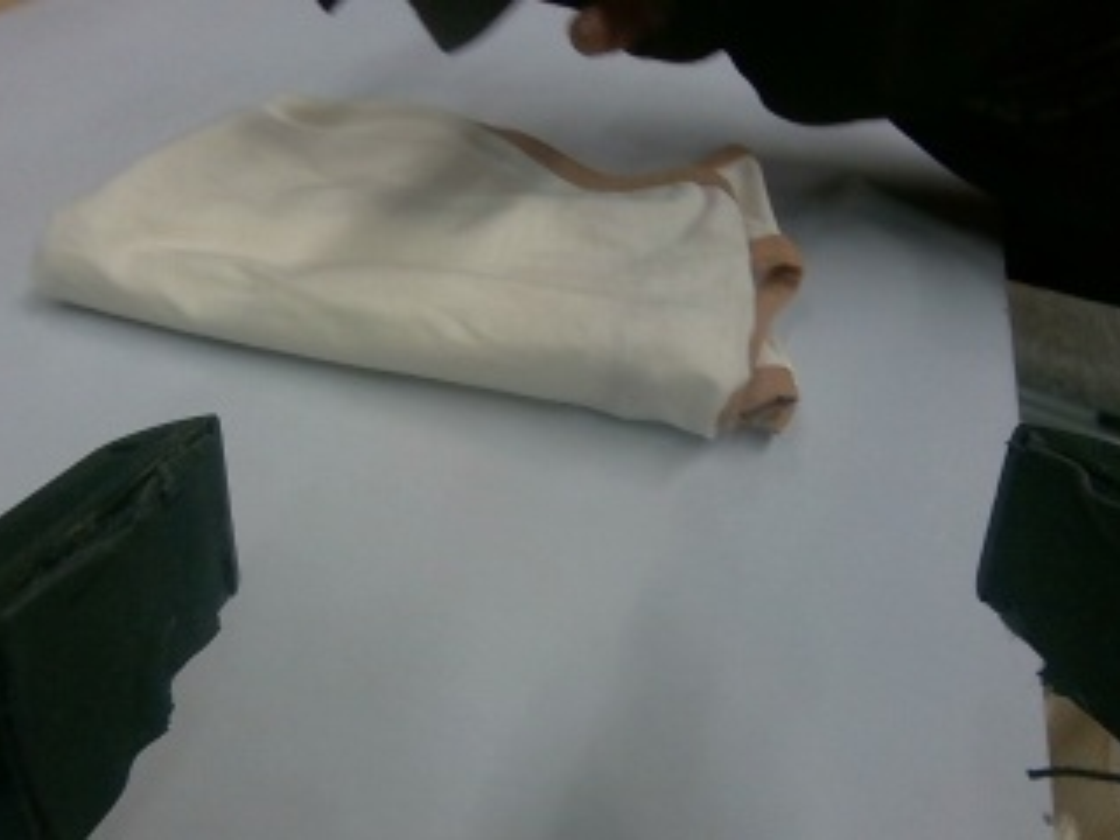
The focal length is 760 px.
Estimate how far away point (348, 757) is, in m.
0.149
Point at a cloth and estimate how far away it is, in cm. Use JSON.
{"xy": [442, 278], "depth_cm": 22.2}
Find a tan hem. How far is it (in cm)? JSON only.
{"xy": [771, 299], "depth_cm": 24.7}
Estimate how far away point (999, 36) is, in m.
0.259
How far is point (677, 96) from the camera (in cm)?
40.5
